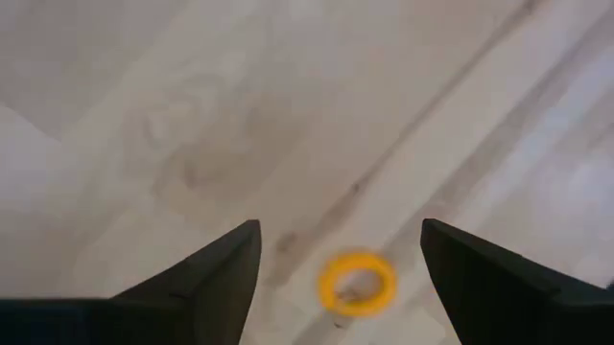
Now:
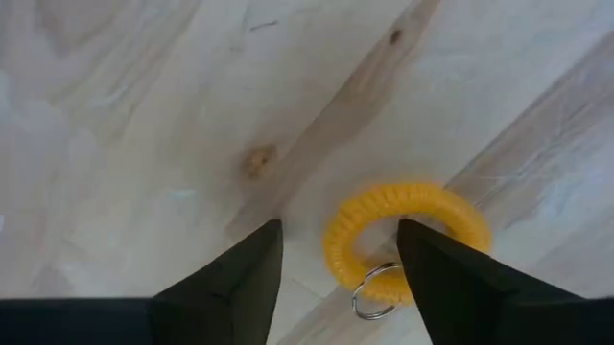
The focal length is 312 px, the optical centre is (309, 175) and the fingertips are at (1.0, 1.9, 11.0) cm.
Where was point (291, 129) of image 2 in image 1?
[304, 226]
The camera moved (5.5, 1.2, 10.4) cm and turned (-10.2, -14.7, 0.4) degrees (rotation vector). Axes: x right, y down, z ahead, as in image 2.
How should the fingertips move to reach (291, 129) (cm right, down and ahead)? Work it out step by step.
Same point in image 1: (304, 226)
Lens distortion: small
Without the rotation = (304, 226) rotated by (10.2, 14.7, -0.4) degrees = (385, 170)
Parallax in x = 385 − 291 = 94 px
Pixels from centre = 385 − 309 = 76 px
Depth = (focal length × move right − pixels from centre × move ahead) / parallax = (312 × 5.5 − 76 × 10.4) / 94 = (1716 − 790.4) / 94 = 925.6 / 94 = 9.8 cm
Right of the camera = (x − centre x) × depth / focal length = (291 − 309) × 9.8 / 312 = -0.6 cm
Down from the camera = (y − centre y) × depth / focal length = (129 − 175) × 9.8 / 312 = -1.4 cm
From the fingertips = (right, down, depth) − fingertips = (-0.6, -1.4, 9.8) − (1.0, 1.9, 11.0) = (-1.6, -3.3, -1.2) cm
Between the fingers? no
